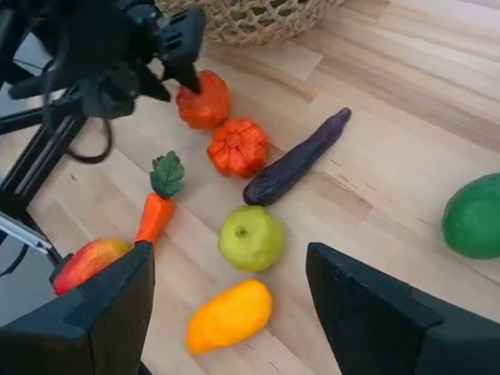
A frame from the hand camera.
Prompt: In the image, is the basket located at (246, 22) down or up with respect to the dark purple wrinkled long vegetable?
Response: up

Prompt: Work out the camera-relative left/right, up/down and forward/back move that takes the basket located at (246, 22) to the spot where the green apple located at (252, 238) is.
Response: 0.3 cm to the right, 24.4 cm down and 1.7 cm back

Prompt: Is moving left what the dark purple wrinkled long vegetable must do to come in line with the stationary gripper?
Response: yes

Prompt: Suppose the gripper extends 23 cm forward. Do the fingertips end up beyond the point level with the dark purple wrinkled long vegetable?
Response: no

